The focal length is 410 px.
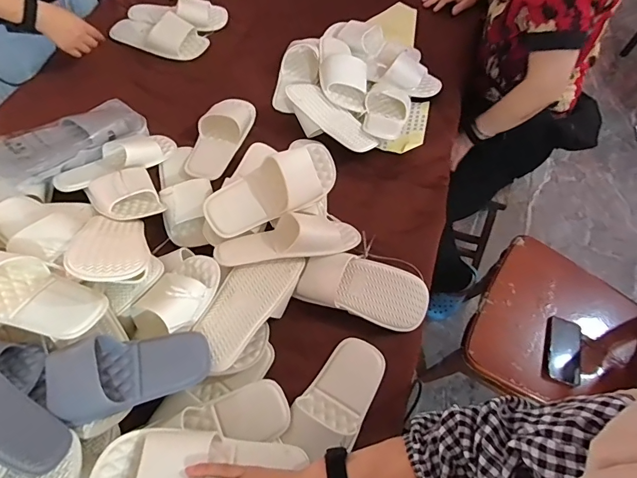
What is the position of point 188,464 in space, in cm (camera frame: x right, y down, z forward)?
(-14.4, 25.0, 45.3)

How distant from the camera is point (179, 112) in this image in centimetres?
90.9

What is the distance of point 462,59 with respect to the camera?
40.85 inches

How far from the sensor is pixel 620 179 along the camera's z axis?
72.56 inches

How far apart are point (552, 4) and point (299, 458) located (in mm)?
954

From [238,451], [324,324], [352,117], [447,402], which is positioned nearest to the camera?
[238,451]

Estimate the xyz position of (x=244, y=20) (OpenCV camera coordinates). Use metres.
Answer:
(-0.195, -0.574, 1.075)

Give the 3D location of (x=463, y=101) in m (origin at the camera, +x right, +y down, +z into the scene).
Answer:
(0.346, -0.330, 0.981)

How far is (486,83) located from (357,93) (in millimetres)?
401

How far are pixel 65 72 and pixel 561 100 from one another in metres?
1.211

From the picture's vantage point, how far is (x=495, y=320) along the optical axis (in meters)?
1.047

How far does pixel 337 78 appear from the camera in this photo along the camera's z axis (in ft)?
2.934

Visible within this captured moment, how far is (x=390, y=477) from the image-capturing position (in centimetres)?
41.3

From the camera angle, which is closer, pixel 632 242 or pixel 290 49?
pixel 290 49

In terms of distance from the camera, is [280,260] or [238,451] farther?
[280,260]

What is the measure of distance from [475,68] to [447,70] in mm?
159

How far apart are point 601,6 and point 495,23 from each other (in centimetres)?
23.0

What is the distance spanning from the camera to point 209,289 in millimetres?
617

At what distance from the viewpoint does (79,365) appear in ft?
1.637

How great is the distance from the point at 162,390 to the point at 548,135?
1062mm

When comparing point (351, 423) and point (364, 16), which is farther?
point (364, 16)

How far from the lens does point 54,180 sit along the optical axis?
0.755 metres

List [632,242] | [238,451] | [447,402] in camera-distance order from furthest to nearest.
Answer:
[632,242]
[447,402]
[238,451]
